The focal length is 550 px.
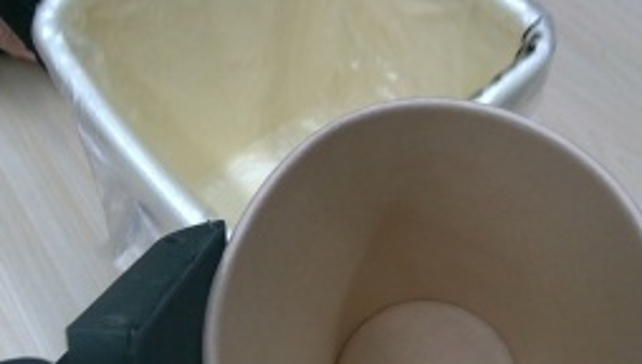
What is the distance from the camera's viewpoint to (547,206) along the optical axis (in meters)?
0.090

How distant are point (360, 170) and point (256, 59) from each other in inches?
9.29

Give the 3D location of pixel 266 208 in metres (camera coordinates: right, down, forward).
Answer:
(-0.008, 0.004, 0.086)

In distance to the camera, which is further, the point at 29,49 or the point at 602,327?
the point at 29,49

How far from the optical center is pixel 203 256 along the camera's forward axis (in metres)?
0.082

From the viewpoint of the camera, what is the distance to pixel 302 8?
0.312 meters

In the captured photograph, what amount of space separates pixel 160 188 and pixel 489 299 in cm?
11.3

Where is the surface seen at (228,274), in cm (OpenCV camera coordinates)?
(-1.3, 1.3, 8.1)

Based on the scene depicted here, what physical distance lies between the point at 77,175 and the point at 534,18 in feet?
0.956

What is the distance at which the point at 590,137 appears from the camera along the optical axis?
355 millimetres

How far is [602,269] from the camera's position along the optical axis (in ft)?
0.277

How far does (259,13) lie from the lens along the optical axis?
301 millimetres

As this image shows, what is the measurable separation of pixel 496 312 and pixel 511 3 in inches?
5.56

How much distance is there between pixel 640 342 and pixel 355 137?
54 mm

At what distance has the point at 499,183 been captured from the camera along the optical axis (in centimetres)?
9.4

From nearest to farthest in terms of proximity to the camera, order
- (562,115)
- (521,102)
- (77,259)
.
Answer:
(521,102)
(77,259)
(562,115)

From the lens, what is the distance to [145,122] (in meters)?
0.287

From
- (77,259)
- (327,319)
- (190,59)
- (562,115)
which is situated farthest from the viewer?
(562,115)

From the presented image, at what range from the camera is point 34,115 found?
40.1 centimetres

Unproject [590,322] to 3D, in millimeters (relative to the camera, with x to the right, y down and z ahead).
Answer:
(46, 24, 88)

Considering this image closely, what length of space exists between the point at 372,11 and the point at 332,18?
0.031 m

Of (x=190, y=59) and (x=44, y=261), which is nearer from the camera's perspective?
(x=190, y=59)
